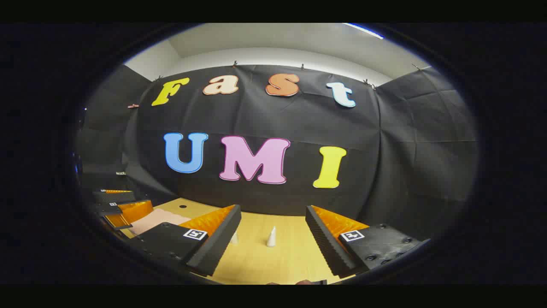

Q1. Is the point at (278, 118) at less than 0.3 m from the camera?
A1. no

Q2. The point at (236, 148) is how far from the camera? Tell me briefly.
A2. The camera is 0.693 m from the point at (236, 148).

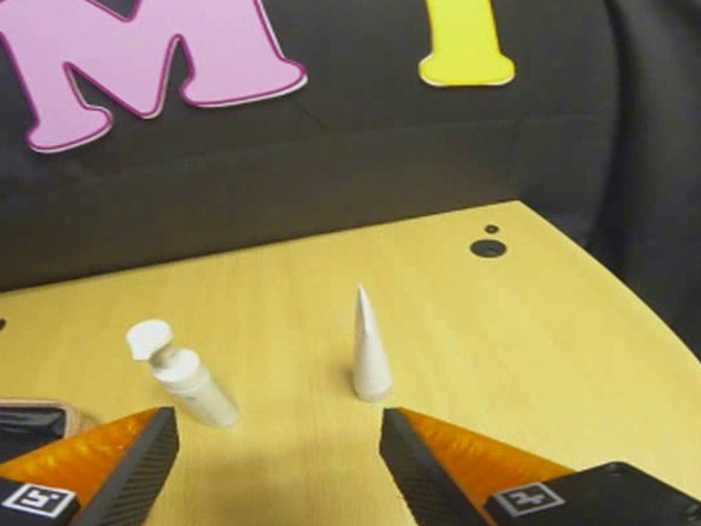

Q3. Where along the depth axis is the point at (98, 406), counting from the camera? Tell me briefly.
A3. The depth is 0.404 m.

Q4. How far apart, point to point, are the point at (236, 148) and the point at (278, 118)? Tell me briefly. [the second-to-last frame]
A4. Looks like 0.302 m.

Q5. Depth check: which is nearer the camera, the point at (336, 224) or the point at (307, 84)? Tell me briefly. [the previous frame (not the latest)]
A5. Closer: the point at (336, 224)

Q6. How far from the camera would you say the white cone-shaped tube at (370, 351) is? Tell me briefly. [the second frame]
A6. Estimated at 0.351 m.

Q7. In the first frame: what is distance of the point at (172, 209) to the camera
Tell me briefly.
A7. It's 0.605 m away.

